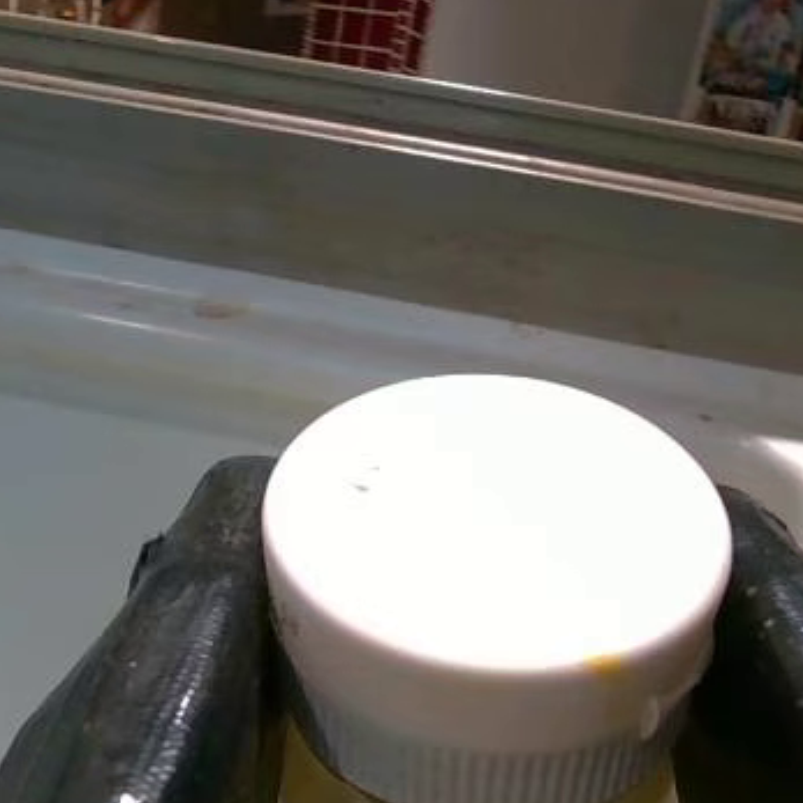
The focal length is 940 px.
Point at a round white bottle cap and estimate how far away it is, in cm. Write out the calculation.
Pixel: (498, 551)
Endpoints: (274, 600), (718, 600)
Apparent size = 718 − 274 = 444 px
True size ≈ 3.2 cm
Depth = focal length × true size / apparent size = 940 × 3.2 / 444 = 6.8 cm
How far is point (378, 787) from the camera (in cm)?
7.0
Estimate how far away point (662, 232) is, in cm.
13.7
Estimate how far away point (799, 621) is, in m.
0.067
